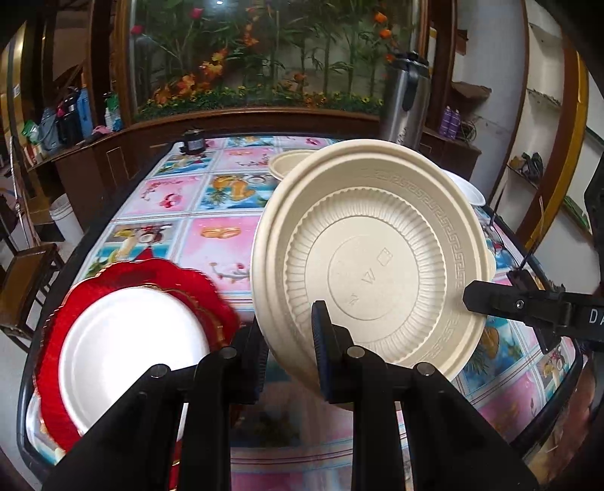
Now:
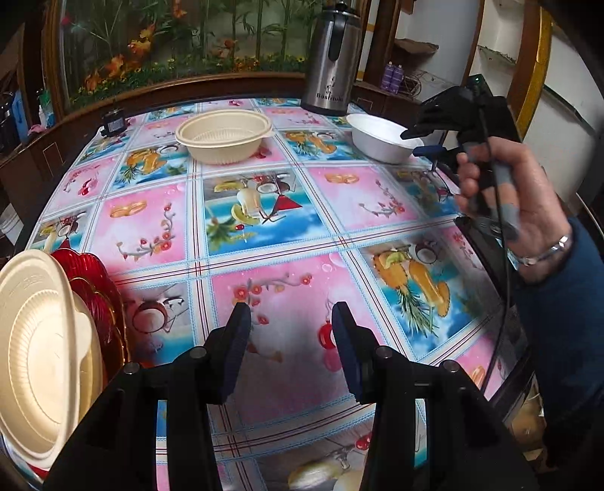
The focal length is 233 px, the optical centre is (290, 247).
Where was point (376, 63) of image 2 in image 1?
[435, 107]
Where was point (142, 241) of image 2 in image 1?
[239, 265]
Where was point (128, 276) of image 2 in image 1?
[226, 296]
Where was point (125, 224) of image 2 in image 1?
[218, 246]
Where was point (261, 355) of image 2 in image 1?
hidden
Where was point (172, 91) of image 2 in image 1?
[242, 118]
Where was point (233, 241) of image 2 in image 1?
hidden
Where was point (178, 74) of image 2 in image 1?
[249, 102]
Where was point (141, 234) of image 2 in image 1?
[237, 259]
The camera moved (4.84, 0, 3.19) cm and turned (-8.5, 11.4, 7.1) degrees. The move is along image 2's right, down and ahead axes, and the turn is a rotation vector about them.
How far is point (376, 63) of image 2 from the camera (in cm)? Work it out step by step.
In image 1: (435, 107)
Lens distortion: too large to triangulate
Depth: about 111.8 cm
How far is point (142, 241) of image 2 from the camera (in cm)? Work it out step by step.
In image 1: (239, 265)
Lens distortion: too large to triangulate
Depth: about 20.8 cm
